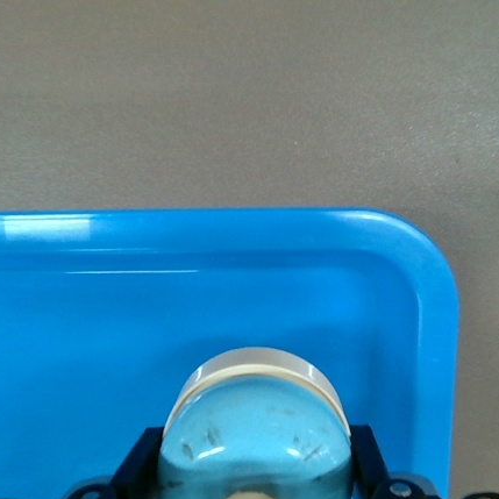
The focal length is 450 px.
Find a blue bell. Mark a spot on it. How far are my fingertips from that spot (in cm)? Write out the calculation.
Where the fingertips would meet: at (256, 444), depth ≈ 16.4 cm
Blue bell: at (257, 449), depth ≈ 11.6 cm
Ahead = object depth − fingertip depth = 11.6 − 16.4 = -4.8 cm
Right of the fingertips ≈ 0.3 cm
Down from the fingertips ≈ -1.6 cm
Distance = √(ahead² + right² + down²) = √((-4.8)² + 0.3² + (-1.6)²) = 5.1 cm
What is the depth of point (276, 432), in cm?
11.8
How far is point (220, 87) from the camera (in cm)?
17.3
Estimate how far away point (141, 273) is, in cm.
17.9
